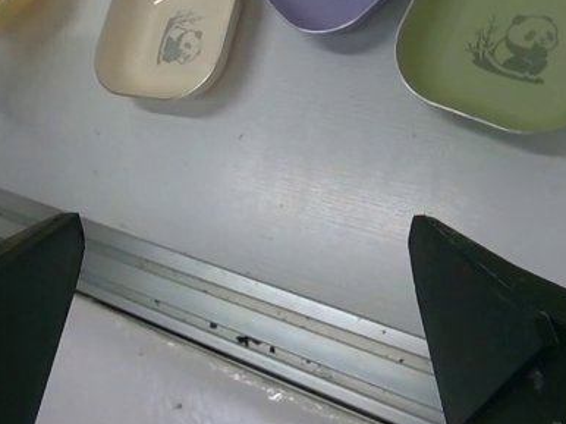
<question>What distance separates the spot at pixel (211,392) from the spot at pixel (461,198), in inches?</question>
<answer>They're about 9.2 inches apart.</answer>
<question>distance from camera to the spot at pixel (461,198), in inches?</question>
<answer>Around 15.7 inches.</answer>
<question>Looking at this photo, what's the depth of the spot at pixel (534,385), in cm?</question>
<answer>Roughly 8.4 centimetres.</answer>
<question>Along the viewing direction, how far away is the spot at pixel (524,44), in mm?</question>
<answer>396 millimetres, roughly.</answer>
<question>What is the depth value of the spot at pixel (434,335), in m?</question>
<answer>Its depth is about 0.131 metres.</answer>
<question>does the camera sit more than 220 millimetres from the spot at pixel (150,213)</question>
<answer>Yes</answer>
